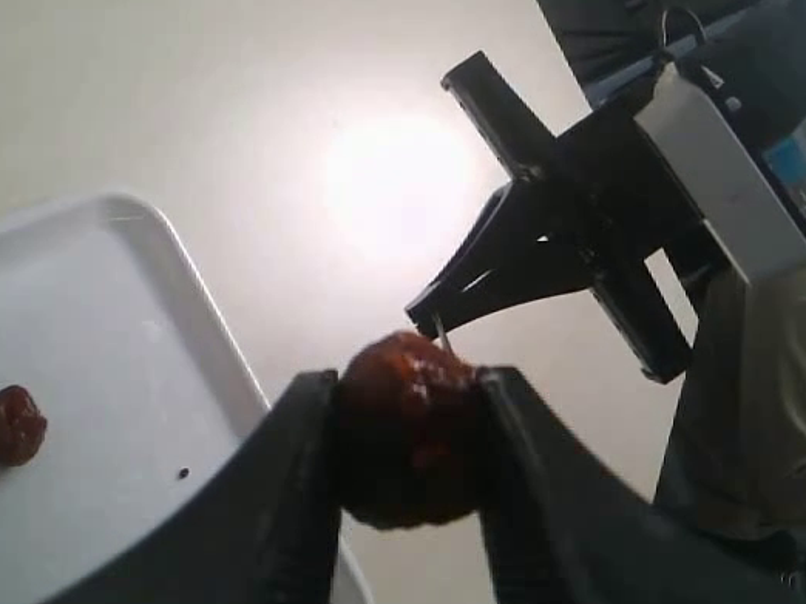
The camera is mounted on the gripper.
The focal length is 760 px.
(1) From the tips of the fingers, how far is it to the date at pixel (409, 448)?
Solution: I'd put it at 1.3 centimeters.
